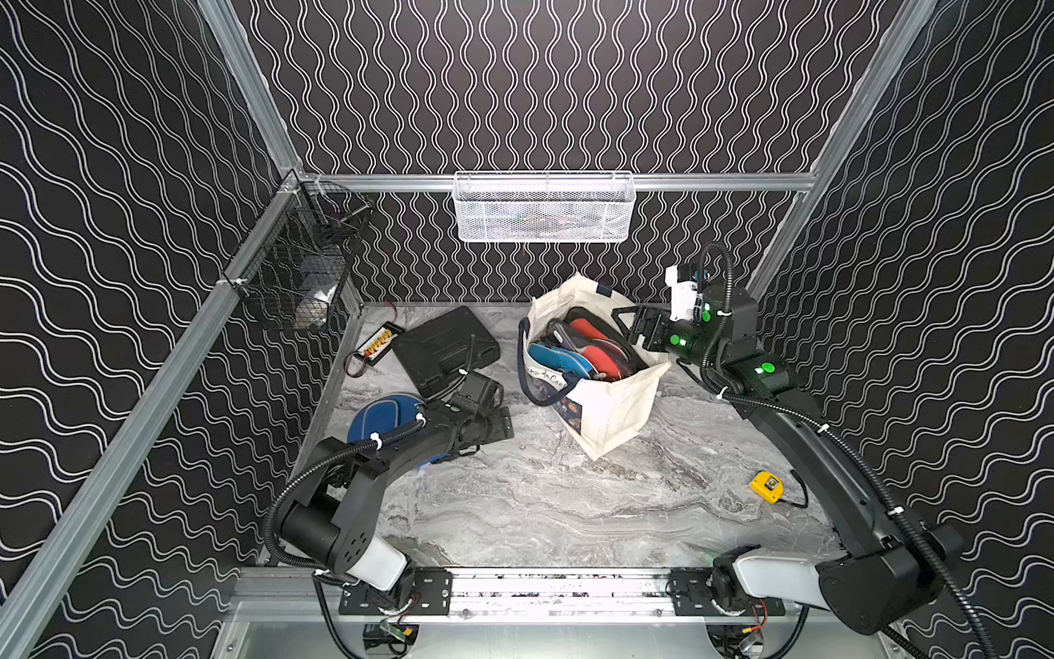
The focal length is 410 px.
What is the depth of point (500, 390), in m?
0.769
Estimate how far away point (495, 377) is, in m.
1.073
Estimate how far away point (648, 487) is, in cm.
88.9
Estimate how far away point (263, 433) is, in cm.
84.8
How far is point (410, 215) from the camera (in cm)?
104.8
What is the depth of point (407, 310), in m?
1.221
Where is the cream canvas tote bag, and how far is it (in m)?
(578, 356), 0.878 m
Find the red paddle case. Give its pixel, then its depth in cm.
(609, 356), 87.8 cm
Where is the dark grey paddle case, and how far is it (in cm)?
(583, 327), 99.4 cm
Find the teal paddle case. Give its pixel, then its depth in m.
(549, 356), 0.955 m
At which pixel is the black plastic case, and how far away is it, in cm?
(425, 351), 104.7 cm
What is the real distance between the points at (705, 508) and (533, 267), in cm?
74.0
